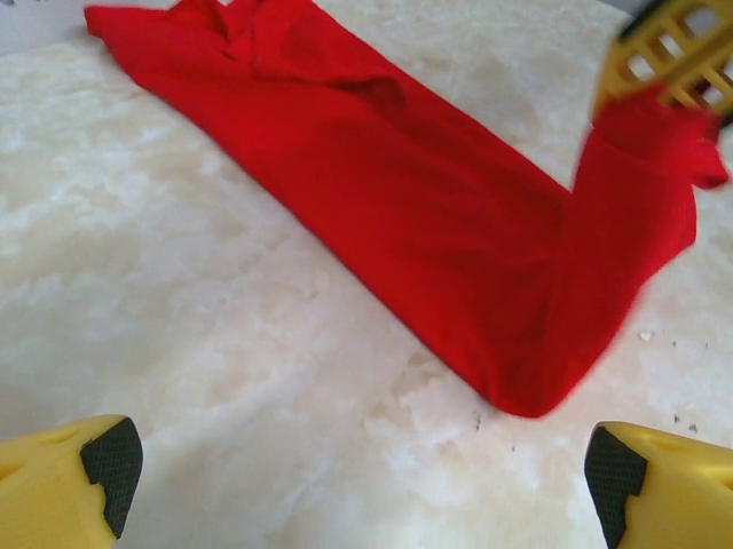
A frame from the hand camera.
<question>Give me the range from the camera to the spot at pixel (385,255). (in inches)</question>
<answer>10.7 inches</answer>
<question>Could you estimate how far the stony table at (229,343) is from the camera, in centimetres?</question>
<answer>23.6 centimetres</answer>
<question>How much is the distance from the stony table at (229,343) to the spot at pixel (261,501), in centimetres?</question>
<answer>8.0 centimetres</answer>
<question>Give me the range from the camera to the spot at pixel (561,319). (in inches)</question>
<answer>7.4 inches</answer>
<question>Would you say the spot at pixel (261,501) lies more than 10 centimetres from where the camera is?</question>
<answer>Yes</answer>
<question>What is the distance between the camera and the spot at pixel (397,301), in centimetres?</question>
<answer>25.7 centimetres</answer>
